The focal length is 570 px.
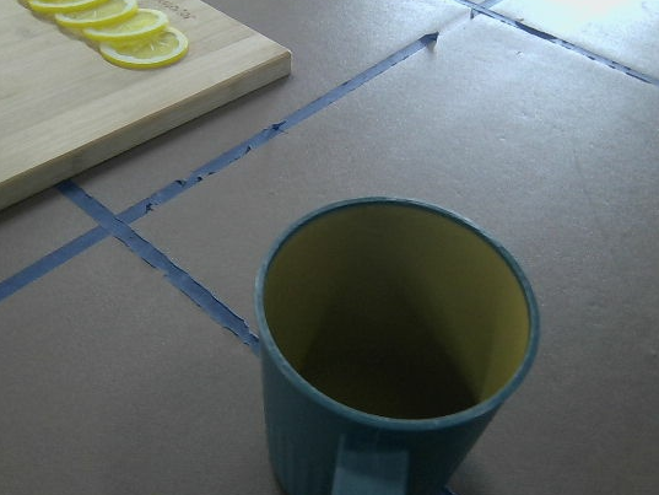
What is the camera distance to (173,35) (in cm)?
40.9

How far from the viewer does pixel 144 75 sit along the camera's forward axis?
1.242ft

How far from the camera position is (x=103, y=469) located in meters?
0.22

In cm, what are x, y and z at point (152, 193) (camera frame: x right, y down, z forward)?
(-10.0, -3.1, 32.5)

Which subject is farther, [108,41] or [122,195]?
[108,41]

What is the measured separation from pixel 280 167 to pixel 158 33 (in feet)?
0.49

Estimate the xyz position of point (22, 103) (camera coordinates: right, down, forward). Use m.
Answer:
(-0.186, -0.087, 0.347)

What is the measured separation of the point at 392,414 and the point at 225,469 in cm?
7.1

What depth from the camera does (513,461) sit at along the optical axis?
23.3 centimetres

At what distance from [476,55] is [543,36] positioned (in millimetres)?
79

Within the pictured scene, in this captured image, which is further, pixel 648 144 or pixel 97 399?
pixel 648 144

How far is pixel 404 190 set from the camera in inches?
13.55

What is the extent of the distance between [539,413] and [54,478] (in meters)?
0.20

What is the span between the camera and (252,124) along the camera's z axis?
37.7 centimetres

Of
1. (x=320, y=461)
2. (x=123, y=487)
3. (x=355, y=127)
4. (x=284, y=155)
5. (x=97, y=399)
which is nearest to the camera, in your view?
(x=320, y=461)

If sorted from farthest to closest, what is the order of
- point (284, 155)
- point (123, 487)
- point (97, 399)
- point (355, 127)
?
1. point (355, 127)
2. point (284, 155)
3. point (97, 399)
4. point (123, 487)

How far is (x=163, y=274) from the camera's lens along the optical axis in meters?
0.28

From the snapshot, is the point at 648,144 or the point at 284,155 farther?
the point at 648,144

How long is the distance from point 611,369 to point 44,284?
0.896 feet

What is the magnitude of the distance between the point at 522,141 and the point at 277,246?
270 mm

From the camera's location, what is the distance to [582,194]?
355 mm

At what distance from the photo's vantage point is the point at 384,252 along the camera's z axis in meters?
0.21

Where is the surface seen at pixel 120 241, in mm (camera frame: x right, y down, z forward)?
(-109, -3, 298)
